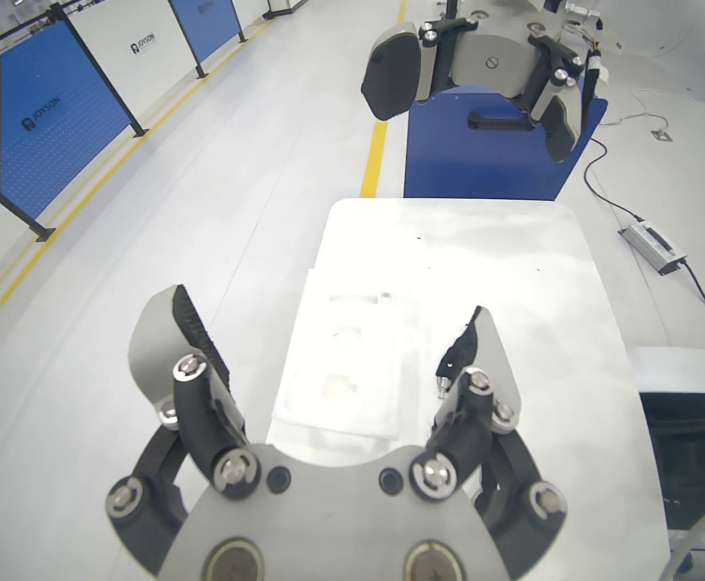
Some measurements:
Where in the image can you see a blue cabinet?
(479, 165)
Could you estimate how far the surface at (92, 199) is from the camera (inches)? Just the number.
84.0
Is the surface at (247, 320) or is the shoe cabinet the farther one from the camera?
Not in the image.
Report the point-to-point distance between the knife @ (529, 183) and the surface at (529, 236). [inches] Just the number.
Not visible.
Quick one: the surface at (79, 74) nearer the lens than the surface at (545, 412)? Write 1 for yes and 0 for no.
0
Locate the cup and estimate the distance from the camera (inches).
Not in frame.
